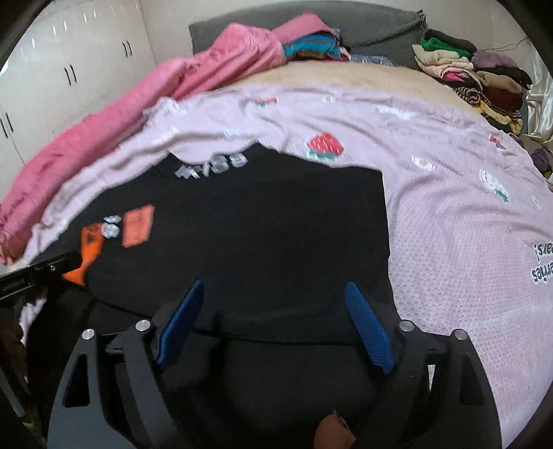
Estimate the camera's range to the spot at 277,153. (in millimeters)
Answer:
237 mm
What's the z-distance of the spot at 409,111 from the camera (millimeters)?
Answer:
341 mm
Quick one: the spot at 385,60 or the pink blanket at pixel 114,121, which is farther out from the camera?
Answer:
The spot at 385,60
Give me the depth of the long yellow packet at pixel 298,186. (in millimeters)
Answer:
I can't answer that: there isn't a long yellow packet in the photo.
